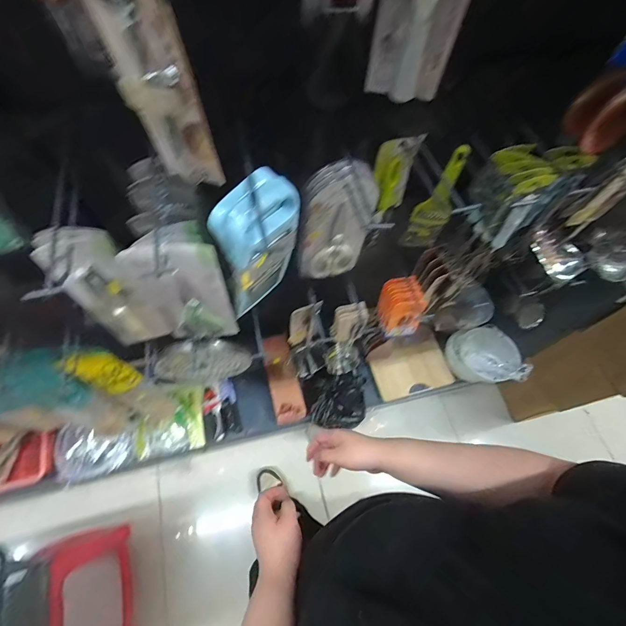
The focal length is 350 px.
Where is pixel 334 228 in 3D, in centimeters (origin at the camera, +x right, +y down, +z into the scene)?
(3.7, -14.6, 60.9)

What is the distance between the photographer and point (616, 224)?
76.2 cm

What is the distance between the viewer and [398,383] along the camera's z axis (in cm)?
131.6

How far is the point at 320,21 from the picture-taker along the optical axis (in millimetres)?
352

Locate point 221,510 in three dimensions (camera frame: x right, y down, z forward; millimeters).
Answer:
(-432, 929, 1654)

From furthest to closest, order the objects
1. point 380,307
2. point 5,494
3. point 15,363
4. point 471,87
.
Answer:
point 5,494 → point 380,307 → point 15,363 → point 471,87

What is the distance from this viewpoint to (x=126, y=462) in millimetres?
1233

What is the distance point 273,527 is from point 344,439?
0.16m

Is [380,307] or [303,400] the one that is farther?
[303,400]

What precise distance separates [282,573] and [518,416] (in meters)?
1.22

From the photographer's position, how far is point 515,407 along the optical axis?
130.9cm

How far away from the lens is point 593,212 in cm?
62.4

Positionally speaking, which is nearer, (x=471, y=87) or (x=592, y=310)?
(x=471, y=87)

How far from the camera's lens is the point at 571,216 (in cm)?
65.9

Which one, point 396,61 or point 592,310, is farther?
point 592,310

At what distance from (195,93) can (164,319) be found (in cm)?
42.5

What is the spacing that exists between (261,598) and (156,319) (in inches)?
17.37

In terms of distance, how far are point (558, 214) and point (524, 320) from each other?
0.50 metres

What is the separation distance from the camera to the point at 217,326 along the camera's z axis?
0.64 meters

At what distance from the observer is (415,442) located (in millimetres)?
541

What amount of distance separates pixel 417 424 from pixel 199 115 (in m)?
1.55

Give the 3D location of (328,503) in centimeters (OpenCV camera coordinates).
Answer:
(5.5, 69.4, 127.7)

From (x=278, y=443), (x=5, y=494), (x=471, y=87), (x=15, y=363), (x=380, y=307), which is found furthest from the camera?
(x=278, y=443)
